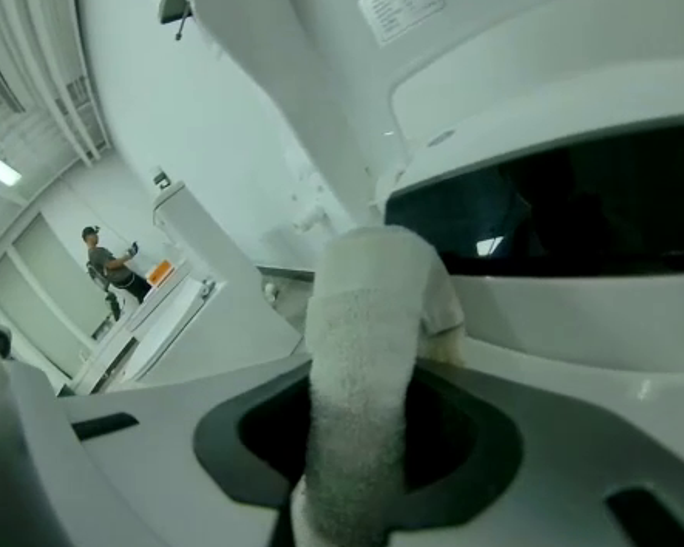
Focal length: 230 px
The Euclidean distance from point <213, 116> to the cloth at <365, 348> measures 894mm.
The distance between the lens and point <459, 119> is 118mm.
From the lens, the cloth at <365, 348> is about 73mm away.
distance from point <403, 334> to point <184, 223> is roughly 734mm
